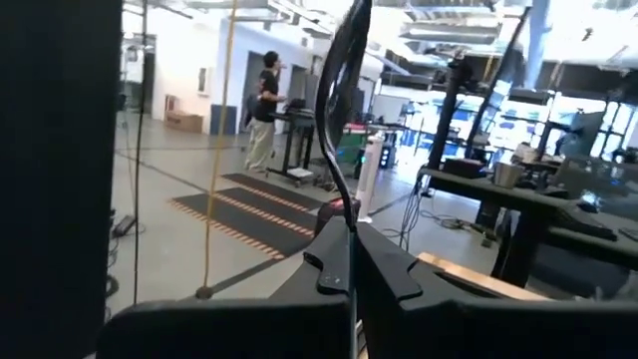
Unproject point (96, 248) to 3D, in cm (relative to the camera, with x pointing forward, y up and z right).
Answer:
(110.9, -22.9, -78.2)

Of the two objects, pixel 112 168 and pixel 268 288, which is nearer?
pixel 112 168

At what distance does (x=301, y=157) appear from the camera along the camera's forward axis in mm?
4466

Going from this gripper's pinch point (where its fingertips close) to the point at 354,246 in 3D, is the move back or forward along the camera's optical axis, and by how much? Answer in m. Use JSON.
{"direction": "back", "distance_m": 0.022}

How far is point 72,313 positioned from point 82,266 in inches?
6.32

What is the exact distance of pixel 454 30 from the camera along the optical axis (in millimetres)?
4569

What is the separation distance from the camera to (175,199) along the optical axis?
2930 millimetres

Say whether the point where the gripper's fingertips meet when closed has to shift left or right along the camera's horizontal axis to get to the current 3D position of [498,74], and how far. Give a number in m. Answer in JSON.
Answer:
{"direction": "right", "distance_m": 0.516}

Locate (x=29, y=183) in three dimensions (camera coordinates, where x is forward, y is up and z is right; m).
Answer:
(0.867, -0.003, -0.793)

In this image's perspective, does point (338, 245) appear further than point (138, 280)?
No

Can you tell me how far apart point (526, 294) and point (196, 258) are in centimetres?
188.3

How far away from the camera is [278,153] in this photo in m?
4.800

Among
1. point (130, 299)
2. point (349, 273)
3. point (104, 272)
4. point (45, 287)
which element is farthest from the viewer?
point (130, 299)

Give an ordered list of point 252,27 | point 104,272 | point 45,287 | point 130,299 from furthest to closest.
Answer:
point 252,27
point 130,299
point 104,272
point 45,287

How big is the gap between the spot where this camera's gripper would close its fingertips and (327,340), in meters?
0.074

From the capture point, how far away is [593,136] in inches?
110.07

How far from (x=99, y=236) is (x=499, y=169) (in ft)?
4.519

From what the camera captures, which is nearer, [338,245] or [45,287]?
[338,245]

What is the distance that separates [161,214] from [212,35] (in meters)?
3.665

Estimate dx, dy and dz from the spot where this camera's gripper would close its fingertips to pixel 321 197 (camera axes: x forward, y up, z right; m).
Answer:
(3.593, -0.154, -0.012)

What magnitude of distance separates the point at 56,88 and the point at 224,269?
1.368 m

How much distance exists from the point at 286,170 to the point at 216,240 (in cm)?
198.7

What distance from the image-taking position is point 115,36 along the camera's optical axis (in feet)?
3.203

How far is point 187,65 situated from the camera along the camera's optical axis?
17.177 ft

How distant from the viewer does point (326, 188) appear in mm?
4100

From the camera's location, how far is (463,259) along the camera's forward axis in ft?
8.960

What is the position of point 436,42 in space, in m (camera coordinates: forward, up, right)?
(4.690, 2.050, 1.672)
